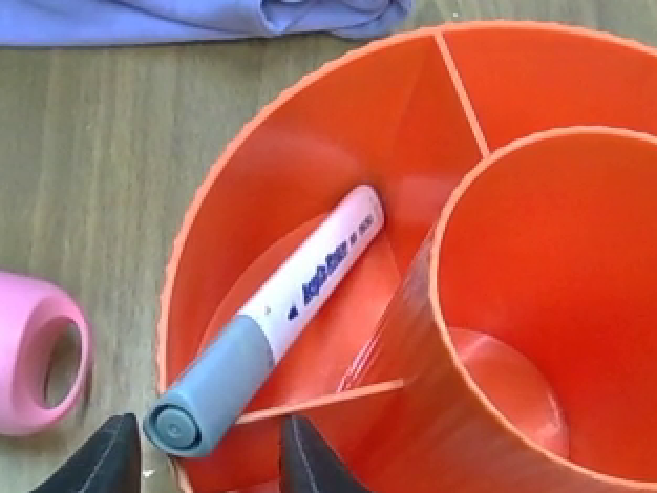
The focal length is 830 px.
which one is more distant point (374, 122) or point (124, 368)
point (124, 368)

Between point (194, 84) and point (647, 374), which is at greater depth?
point (194, 84)

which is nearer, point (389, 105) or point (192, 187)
point (389, 105)

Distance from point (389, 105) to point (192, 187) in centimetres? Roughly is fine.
9 centimeters

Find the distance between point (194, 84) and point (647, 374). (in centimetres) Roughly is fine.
17 centimeters

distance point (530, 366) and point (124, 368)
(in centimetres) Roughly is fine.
11 centimeters

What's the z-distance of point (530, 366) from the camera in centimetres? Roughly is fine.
22 centimeters

